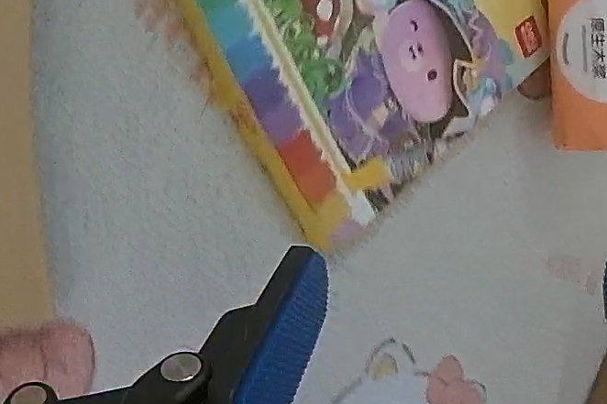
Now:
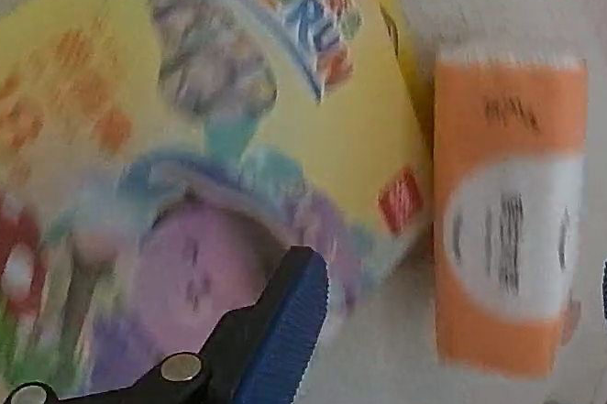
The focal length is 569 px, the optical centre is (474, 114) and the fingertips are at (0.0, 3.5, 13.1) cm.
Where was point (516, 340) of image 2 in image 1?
out of view
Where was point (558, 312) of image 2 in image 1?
out of view
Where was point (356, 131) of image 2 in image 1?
out of view
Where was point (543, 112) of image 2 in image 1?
out of view
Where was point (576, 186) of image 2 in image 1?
out of view
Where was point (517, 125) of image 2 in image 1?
out of view
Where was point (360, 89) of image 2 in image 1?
out of view
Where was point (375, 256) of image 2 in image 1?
[514, 66]
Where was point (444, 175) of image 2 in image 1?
[554, 12]
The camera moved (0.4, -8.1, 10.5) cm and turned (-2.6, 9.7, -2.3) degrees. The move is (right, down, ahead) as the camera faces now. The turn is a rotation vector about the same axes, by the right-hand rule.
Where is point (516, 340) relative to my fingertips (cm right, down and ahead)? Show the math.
Match in image 1: out of view, so can't triangulate
Depth ≈ 17.1 cm
Right of the camera ≈ 1.3 cm
Down from the camera ≈ 7.2 cm
From the fingertips = (right, down, depth) - fingertips = (1.3, 7.2, 17.1) - (0.0, 3.5, 13.1) = (1.3, 3.7, 4.0) cm
If I closed now, would that point be between the fingertips? no
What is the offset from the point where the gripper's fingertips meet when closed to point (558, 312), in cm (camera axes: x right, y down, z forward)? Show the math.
Match in image 1: out of view, so can't triangulate
Depth ≈ 17.1 cm
Right of the camera ≈ 2.7 cm
Down from the camera ≈ 6.3 cm
From the fingertips = (right, down, depth) - fingertips = (2.7, 6.3, 17.1) - (0.0, 3.5, 13.1) = (2.7, 2.8, 4.0) cm
If I closed now, would that point be between the fingertips? no
